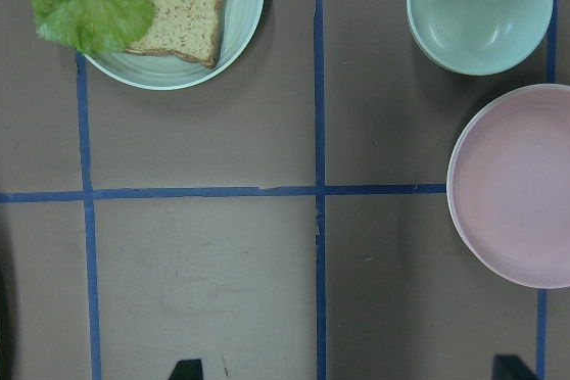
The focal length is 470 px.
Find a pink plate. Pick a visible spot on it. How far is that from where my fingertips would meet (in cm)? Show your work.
Where the fingertips would meet: at (344, 367), depth ≈ 16.0 cm
Pink plate: at (542, 159), depth ≈ 49.9 cm
Ahead = object depth - fingertip depth = 49.9 - 16.0 = 33.9 cm
Right of the fingertips ≈ 23.5 cm
Down from the fingertips ≈ -9.8 cm
Total distance = √(ahead² + right² + down²) = √(33.9² + 23.5² + (-9.8)²) = 42.4 cm
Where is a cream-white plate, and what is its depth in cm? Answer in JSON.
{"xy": [145, 73], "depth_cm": 47.7}
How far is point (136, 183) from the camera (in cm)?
49.5
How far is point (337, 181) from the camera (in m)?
0.501
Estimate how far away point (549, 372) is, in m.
0.525
